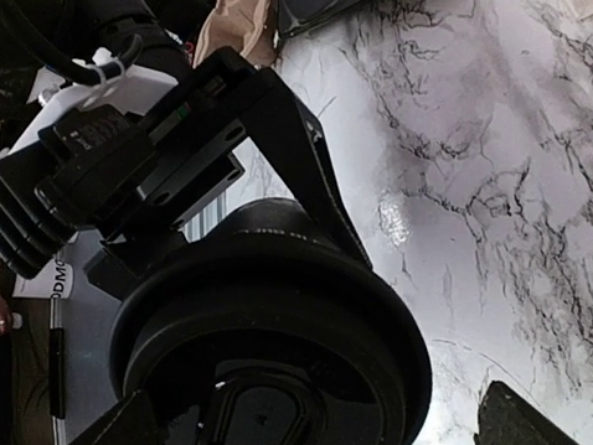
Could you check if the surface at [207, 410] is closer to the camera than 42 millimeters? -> No.
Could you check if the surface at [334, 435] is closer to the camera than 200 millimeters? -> Yes.
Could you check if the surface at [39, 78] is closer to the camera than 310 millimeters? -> No.
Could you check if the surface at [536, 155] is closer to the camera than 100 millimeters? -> No.
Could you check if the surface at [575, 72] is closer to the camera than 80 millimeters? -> No.
